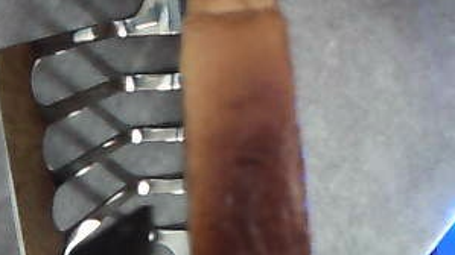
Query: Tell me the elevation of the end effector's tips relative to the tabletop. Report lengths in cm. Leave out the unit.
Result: 10.9
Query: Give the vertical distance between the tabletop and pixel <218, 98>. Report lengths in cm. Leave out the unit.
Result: 13.4
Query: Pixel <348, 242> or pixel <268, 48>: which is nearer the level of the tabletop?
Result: pixel <348, 242>
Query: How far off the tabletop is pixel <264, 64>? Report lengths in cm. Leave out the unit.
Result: 13.0
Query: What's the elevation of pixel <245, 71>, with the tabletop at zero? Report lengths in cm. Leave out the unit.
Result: 13.2
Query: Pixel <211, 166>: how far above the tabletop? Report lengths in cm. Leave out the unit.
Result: 13.8
